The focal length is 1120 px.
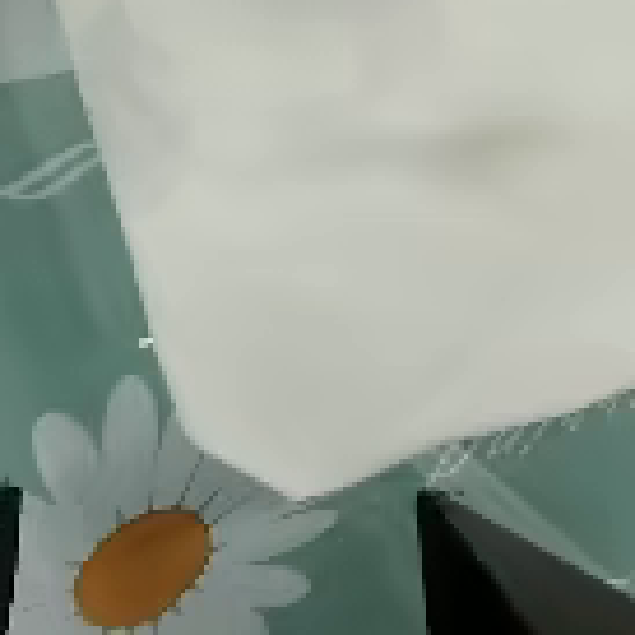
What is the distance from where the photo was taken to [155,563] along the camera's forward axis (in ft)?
0.919

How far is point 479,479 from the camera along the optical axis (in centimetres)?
34.4

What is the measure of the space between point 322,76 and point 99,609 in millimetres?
143

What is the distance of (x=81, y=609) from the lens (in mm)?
273

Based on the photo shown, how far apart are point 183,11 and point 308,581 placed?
0.176 m

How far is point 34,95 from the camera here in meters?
0.205

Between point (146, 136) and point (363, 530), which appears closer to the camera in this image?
point (146, 136)

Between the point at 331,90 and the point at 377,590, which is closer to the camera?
the point at 331,90

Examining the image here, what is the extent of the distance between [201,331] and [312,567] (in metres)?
0.103

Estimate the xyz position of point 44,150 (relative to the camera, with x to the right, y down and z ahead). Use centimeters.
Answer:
(-5.2, -3.2, 21.1)

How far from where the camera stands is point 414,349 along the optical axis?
0.288 meters

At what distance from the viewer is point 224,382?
0.261 m

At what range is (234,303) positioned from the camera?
0.250 m

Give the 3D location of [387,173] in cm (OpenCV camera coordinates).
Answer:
(1.6, -3.2, 25.5)

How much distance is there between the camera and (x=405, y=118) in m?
0.251

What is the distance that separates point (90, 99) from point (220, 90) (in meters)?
0.027

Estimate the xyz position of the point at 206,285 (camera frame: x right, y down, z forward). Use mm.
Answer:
(-24, -7, 243)

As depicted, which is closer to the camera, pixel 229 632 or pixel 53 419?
pixel 53 419

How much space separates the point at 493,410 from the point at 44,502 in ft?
0.432

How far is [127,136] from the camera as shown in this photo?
8.56 inches

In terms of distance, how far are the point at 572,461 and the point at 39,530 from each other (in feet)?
0.621
